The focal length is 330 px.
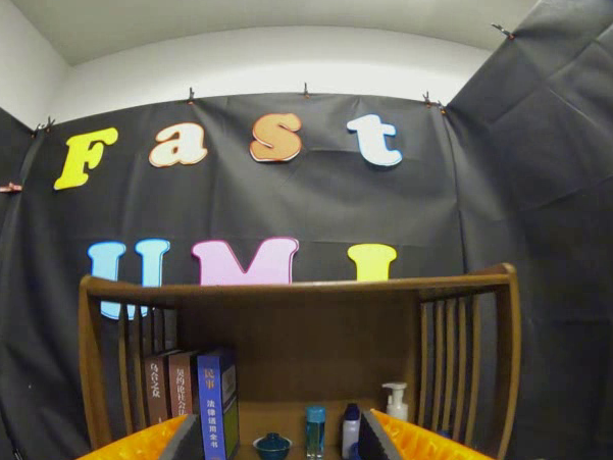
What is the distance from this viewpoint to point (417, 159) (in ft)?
4.45

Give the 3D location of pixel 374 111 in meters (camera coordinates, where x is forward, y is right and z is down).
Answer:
(1.475, 0.326, -0.650)

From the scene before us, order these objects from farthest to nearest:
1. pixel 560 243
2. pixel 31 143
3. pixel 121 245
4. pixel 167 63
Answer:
pixel 167 63 → pixel 31 143 → pixel 121 245 → pixel 560 243

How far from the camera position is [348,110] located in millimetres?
1459

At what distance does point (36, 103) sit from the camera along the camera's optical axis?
5.771 feet

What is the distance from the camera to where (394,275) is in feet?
3.70

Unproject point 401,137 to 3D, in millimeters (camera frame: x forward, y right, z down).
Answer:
(1408, 424, -486)

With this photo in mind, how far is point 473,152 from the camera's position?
1.29 meters

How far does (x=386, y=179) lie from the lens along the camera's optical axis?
129.3 centimetres

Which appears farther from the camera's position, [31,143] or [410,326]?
[31,143]

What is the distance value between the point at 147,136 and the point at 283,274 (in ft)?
3.03

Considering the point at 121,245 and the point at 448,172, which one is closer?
the point at 121,245

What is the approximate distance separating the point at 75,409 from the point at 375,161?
1.64m

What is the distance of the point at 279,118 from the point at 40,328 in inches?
54.96

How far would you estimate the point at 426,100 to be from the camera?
1574 millimetres

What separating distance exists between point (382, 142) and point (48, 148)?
156.1 cm

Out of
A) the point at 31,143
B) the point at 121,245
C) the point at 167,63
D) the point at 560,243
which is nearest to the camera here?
the point at 560,243

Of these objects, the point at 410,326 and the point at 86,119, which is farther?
the point at 86,119

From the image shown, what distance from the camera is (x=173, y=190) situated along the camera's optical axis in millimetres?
1199

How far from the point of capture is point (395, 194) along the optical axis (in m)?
1.27

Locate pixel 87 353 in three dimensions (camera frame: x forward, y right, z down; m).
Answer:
(0.334, -0.283, 0.172)

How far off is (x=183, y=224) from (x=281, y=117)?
2.258 feet

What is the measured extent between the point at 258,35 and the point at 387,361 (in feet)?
8.61
